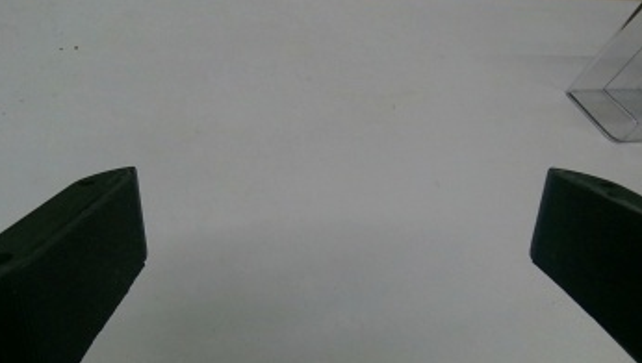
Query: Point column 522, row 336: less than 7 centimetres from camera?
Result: no
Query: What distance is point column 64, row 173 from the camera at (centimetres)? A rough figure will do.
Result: Roughly 18 centimetres.
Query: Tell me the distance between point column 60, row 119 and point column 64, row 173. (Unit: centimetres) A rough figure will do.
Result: Approximately 4 centimetres.
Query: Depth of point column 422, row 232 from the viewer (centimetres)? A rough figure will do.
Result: I'd estimate 20 centimetres.
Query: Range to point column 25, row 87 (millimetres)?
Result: 206 millimetres or so.
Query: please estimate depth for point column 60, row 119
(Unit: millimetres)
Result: Roughly 198 millimetres.
